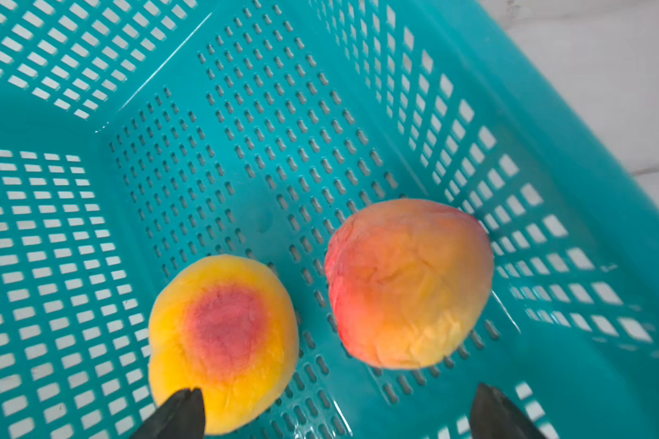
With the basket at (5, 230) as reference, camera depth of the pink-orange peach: closer.
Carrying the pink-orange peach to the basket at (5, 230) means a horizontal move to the left in the frame.
